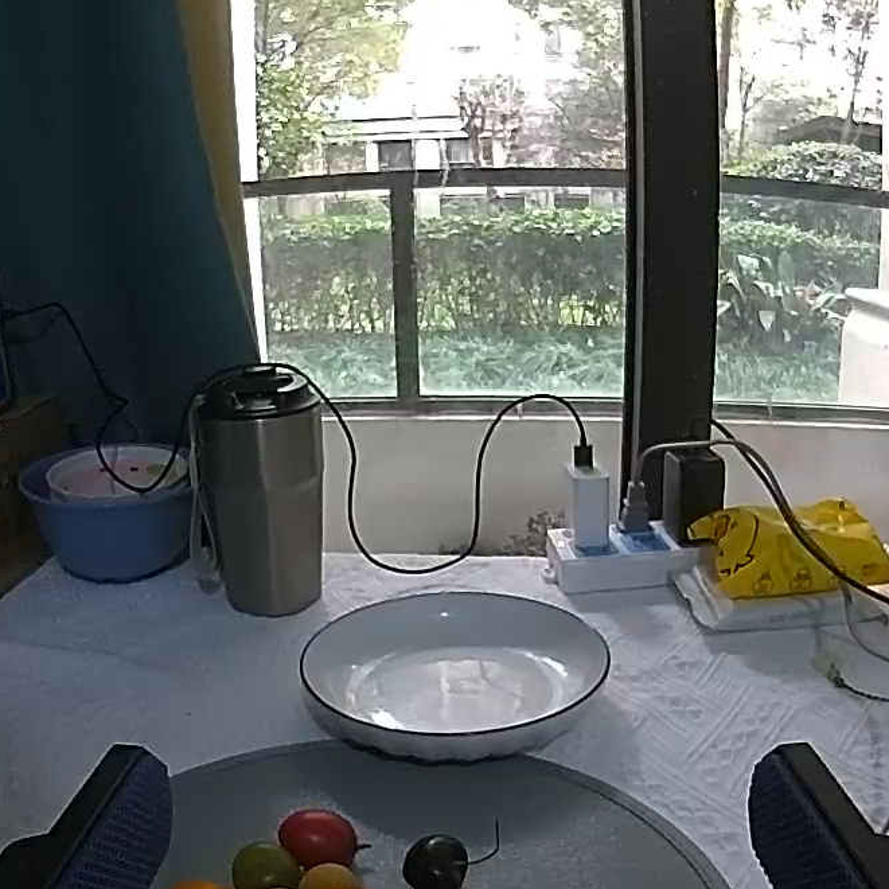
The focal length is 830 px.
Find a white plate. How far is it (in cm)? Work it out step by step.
Position in the image: (444, 673)
Edges: (301, 676), (605, 676)
Span in the image = 605 − 301 = 304 px
Physical span ≈ 17.2 cm
Depth = focal length × physical span / span in the image = 830 × 17.2 / 304 = 47.0 cm
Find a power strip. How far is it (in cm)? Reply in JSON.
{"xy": [646, 557], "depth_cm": 61.3}
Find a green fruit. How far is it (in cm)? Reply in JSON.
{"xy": [265, 866], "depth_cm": 31.2}
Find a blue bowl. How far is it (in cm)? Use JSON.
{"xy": [131, 538], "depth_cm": 60.3}
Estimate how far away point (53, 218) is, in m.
0.65
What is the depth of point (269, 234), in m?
2.09
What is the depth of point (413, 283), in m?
2.12
